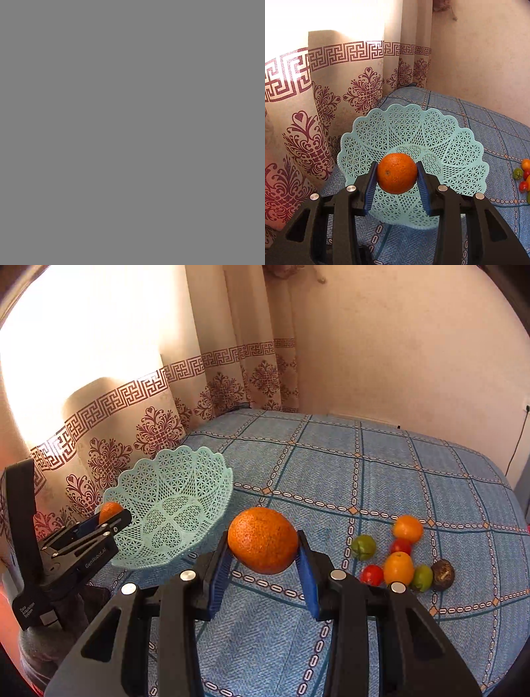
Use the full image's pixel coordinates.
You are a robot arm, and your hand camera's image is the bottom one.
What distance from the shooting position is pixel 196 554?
23.4cm

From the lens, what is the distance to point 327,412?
105.2 cm

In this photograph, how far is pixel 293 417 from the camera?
1.604 ft

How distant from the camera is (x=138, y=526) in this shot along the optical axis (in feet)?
0.879

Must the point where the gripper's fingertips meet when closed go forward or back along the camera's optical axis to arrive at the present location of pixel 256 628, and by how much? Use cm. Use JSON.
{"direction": "forward", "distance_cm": 3.5}

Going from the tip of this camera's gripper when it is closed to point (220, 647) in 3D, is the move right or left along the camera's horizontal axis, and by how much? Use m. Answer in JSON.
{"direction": "left", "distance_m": 0.042}

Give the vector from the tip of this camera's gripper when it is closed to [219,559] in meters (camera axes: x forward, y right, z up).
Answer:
(-0.041, -0.021, 0.002)

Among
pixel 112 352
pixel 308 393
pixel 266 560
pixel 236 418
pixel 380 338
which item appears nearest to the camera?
pixel 266 560

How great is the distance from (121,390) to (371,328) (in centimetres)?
101.2

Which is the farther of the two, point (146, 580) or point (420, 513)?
point (420, 513)

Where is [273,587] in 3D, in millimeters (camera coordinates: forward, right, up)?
(195, 10, -108)

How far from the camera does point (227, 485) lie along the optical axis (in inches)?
10.26

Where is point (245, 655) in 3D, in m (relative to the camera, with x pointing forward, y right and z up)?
(0.144, -0.016, -0.163)

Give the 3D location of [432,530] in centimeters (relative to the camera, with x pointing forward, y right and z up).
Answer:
(20.7, 23.6, -6.4)

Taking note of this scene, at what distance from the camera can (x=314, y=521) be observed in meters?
0.254

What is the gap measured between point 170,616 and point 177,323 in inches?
21.01

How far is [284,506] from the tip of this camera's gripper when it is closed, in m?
0.147

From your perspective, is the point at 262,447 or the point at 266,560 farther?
the point at 262,447

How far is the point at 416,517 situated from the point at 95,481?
1.810ft

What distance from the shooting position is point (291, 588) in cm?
19.4

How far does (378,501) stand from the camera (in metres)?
0.257

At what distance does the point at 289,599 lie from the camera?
0.186 m

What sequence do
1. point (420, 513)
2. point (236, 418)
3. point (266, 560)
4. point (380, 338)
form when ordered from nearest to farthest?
point (266, 560) < point (420, 513) < point (236, 418) < point (380, 338)

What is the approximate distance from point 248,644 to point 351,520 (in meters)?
0.194

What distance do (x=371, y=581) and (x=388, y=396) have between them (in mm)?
998

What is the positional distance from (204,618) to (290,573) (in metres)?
0.158
